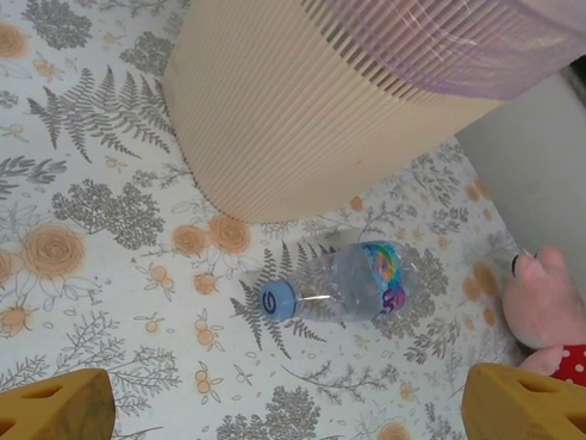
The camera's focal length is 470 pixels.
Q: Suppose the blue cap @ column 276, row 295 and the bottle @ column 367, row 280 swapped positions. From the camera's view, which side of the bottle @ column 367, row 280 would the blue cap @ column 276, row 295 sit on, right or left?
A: right
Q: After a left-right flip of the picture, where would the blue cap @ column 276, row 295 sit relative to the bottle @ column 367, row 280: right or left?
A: right
